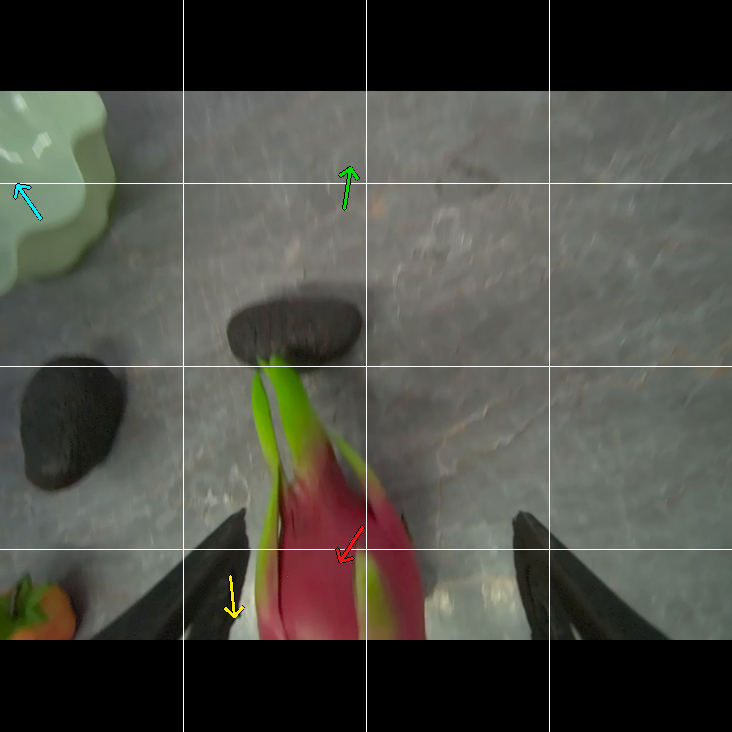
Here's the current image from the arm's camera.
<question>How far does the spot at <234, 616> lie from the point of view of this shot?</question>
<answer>3.6 inches</answer>
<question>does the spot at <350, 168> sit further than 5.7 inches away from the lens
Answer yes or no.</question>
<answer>Yes</answer>
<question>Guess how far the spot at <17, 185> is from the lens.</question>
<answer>12.6 inches</answer>
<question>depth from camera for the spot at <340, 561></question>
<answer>5.6 inches</answer>
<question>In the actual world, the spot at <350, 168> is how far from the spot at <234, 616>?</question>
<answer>11.2 inches</answer>
